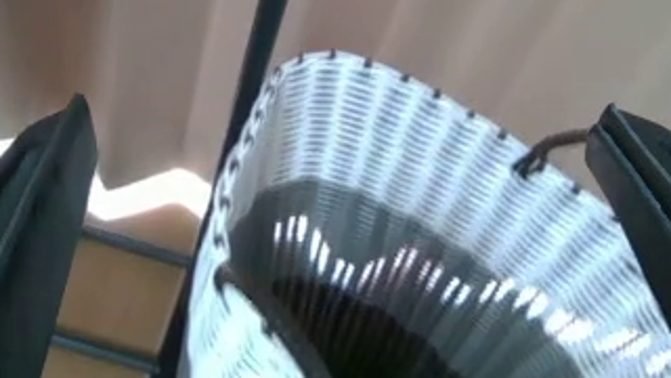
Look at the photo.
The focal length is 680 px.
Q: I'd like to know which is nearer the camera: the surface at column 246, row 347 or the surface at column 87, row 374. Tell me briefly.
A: the surface at column 246, row 347
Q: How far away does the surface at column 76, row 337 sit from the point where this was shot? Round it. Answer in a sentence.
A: It's 0.77 meters away.
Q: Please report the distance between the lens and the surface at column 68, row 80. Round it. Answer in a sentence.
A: The camera is 0.86 meters from the surface at column 68, row 80.
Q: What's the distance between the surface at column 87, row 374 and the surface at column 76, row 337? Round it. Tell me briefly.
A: approx 0.05 meters
